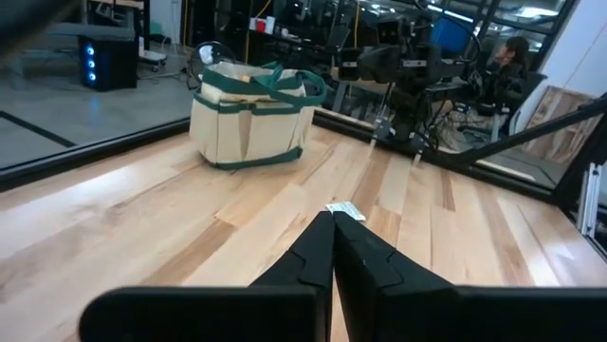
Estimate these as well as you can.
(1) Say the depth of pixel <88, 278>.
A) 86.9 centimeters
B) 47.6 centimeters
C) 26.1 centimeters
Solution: C) 26.1 centimeters
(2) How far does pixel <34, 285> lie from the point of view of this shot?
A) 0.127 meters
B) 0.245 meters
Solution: B) 0.245 meters
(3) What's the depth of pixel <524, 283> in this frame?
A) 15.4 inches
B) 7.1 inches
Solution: A) 15.4 inches
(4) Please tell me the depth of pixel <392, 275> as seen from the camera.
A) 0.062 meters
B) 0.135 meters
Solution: A) 0.062 meters
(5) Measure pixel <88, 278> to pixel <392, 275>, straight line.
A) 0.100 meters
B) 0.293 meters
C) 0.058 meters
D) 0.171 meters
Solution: B) 0.293 meters
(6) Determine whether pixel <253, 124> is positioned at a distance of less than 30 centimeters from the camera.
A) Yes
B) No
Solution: B) No
